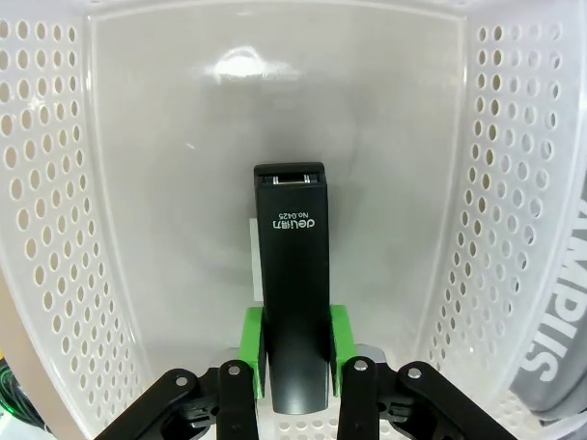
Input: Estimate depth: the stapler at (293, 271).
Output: 5.1 in
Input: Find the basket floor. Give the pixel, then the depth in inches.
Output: (176, 183), 6.5 in
